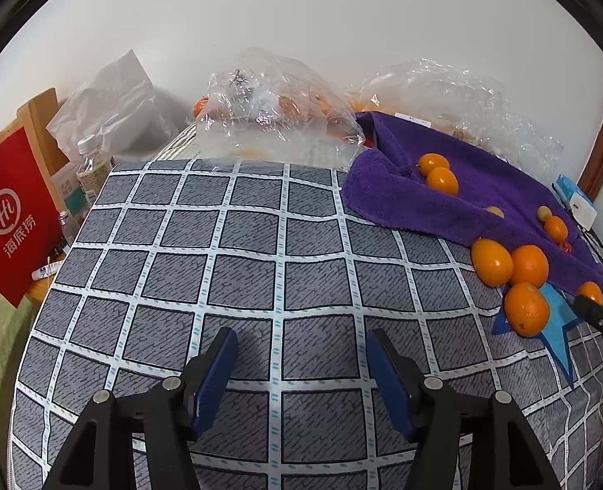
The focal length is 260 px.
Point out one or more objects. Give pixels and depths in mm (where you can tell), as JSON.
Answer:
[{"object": "purple towel", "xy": [465, 186], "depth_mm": 251}, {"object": "clear bottle", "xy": [92, 166]}, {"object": "red paper bag", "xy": [9, 211]}, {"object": "grey checked cloth", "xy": [244, 278], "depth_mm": 141}]

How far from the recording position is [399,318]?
0.429 feet

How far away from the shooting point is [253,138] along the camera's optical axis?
0.799 ft

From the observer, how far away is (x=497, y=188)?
27.3 centimetres

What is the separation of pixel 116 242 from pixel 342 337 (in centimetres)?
16.1

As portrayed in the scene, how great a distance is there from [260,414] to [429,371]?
0.09m

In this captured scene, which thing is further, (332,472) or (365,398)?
(365,398)

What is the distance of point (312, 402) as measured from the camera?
0.10 m

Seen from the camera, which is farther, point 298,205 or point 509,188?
point 509,188

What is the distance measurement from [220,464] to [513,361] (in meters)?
0.18

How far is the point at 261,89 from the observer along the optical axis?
0.26 metres

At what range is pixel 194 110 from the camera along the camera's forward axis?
31.5 cm

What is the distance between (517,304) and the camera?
4.80 inches

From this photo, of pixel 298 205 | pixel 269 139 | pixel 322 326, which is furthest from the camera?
pixel 269 139

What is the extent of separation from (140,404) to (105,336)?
71 millimetres

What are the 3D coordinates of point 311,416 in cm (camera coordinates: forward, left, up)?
(9.2, -0.4, -7.2)

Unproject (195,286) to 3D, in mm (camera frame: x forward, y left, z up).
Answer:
(134, 60, -22)

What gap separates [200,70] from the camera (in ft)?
1.24
